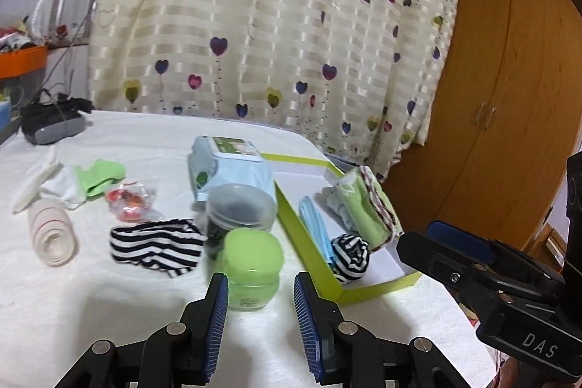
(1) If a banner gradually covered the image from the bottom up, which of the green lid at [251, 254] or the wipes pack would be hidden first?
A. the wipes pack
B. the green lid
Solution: B
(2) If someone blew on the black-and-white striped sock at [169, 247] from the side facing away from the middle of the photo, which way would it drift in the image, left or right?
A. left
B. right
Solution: B
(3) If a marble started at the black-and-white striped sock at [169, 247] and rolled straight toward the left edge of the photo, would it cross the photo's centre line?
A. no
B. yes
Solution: A
